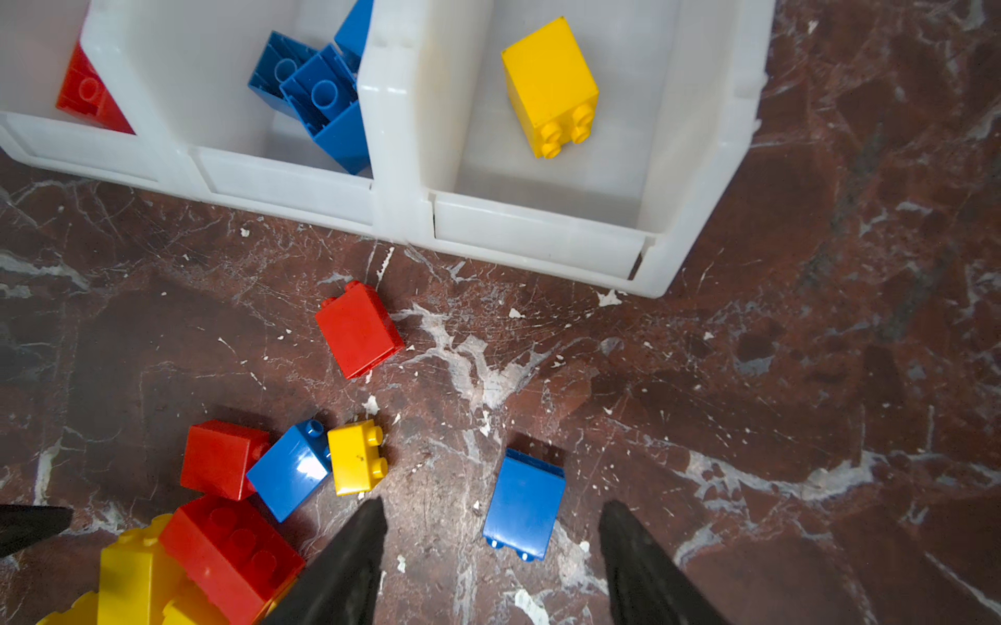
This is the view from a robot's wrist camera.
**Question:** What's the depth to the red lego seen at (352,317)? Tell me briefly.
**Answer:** The camera is 18.8 cm from the red lego seen at (352,317).

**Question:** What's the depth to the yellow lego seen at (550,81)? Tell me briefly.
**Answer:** The camera is 16.0 cm from the yellow lego seen at (550,81).

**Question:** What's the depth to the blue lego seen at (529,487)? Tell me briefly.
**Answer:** The camera is 17.2 cm from the blue lego seen at (529,487).

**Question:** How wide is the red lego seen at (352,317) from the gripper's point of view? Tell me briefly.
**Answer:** 3.4 cm

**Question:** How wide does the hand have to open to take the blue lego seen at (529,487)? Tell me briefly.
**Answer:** That'd be about 3.2 cm.

